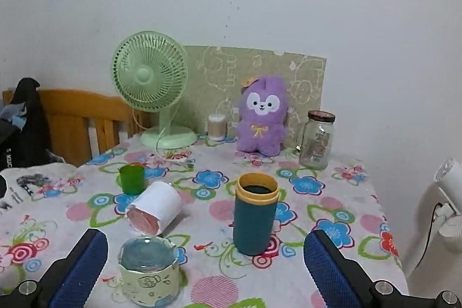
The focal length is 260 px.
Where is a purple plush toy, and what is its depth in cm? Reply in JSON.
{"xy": [260, 116], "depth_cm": 68.3}
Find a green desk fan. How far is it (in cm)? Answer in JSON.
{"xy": [151, 83], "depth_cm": 62.8}
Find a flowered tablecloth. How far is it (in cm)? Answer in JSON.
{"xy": [249, 300], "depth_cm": 28.8}
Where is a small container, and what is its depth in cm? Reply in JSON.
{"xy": [216, 125], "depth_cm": 78.9}
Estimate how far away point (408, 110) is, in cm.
61.0
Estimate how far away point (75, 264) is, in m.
0.08
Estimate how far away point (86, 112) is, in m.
0.95
